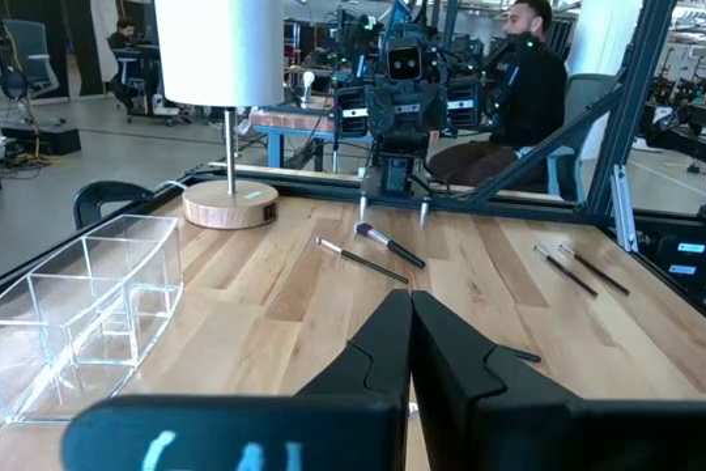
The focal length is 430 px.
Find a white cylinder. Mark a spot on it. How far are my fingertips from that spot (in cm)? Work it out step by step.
Where the fingertips would meet: at (416, 314), depth ≈ 11.0 cm
White cylinder: at (221, 34), depth ≈ 50.9 cm
Ahead = object depth − fingertip depth = 50.9 − 11.0 = 39.9 cm
Right of the fingertips ≈ -19.8 cm
Down from the fingertips ≈ -26.7 cm
Straight-line distance = √(ahead² + right² + down²) = √(39.9² + (-19.8)² + (-26.7)²) = 51.9 cm
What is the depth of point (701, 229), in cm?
74.8
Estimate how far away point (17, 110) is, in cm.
390.5
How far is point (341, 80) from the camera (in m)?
0.56
